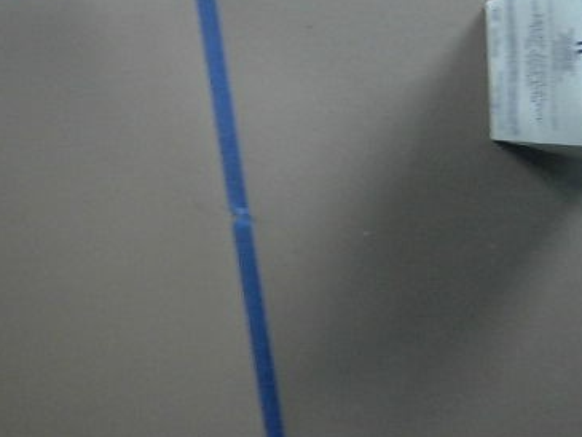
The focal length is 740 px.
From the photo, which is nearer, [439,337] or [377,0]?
[377,0]

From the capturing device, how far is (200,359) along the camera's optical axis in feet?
1.262

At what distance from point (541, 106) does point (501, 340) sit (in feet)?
0.443

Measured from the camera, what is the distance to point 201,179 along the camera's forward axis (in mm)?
372

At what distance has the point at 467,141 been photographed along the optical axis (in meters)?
0.380

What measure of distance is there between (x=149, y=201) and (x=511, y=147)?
185 mm

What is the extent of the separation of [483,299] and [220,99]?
0.169m

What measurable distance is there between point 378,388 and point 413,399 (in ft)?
0.063

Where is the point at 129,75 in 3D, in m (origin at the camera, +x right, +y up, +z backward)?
(-0.080, 0.071, -0.362)

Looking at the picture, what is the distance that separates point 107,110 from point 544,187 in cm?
22.5

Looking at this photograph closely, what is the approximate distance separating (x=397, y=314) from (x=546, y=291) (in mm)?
77

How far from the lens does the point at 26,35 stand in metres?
0.356

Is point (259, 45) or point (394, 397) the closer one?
point (259, 45)

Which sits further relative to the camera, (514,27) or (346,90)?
(346,90)

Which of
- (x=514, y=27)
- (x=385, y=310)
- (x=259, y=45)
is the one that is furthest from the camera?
(x=385, y=310)

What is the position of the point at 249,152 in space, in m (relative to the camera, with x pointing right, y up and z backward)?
(-0.021, 0.033, -0.372)

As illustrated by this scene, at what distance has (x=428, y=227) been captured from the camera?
384mm

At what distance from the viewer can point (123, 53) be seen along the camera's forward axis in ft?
1.182

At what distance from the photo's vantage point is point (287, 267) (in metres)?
0.382

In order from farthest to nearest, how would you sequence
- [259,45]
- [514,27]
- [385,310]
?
[385,310] > [259,45] > [514,27]

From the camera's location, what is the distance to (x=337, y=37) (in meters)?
0.367

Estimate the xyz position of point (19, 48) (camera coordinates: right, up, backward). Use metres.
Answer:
(-0.134, 0.084, -0.356)

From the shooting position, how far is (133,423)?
0.387 meters
